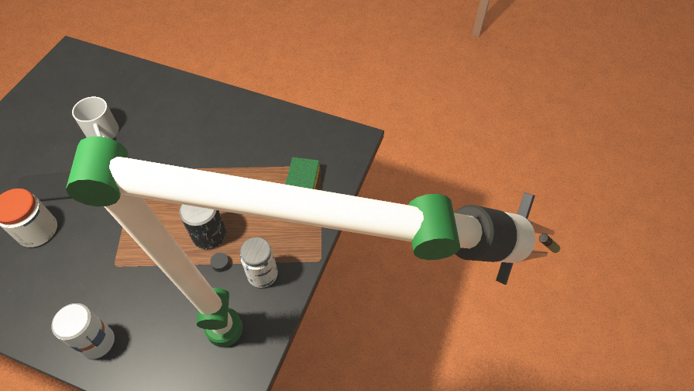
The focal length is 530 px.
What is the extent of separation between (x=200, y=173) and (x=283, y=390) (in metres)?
1.291

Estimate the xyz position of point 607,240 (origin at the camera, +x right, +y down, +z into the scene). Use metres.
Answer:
(0.981, 0.171, 2.000)

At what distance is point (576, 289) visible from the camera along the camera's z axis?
74.50 inches

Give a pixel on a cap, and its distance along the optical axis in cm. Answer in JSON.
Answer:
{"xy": [219, 262], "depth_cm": 109.5}

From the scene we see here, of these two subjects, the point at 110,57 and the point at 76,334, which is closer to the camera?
the point at 76,334

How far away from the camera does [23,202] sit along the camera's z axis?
1064 millimetres

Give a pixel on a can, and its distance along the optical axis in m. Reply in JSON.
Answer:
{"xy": [83, 330], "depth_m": 0.912}

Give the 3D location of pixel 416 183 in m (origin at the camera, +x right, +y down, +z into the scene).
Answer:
(0.279, -0.048, 2.137)

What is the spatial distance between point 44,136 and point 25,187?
0.156 m

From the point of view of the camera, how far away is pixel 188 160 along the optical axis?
125.9 centimetres

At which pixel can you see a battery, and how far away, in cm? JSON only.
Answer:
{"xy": [549, 243], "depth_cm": 78.9}

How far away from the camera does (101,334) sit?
96.5cm

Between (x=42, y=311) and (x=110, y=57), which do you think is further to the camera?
(x=110, y=57)

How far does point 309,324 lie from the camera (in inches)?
71.55

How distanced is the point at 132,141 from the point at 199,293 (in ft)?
1.980

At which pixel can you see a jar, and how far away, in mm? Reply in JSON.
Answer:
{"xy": [259, 262], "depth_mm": 993}

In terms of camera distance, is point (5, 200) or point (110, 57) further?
point (110, 57)

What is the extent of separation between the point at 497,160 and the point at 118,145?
1.838 m

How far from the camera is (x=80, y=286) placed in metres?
1.084

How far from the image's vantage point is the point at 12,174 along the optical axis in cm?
123.3

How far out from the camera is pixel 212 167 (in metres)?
1.248
